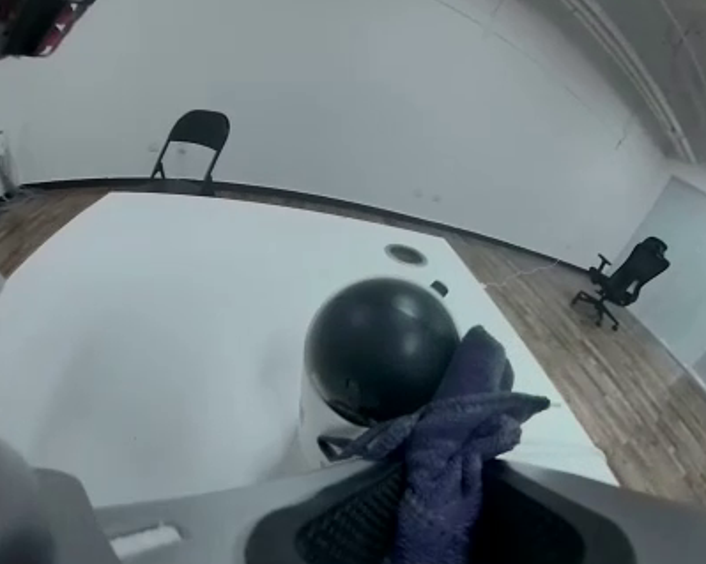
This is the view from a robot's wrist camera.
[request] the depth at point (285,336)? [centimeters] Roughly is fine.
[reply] It's 22 cm away.
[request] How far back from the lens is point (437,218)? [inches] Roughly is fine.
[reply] About 112 in.
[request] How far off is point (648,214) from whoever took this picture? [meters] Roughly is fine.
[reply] I'd estimate 2.49 m.
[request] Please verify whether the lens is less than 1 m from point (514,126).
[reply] no
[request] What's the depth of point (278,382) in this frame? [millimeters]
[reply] That's 183 mm.
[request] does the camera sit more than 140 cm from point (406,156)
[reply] yes
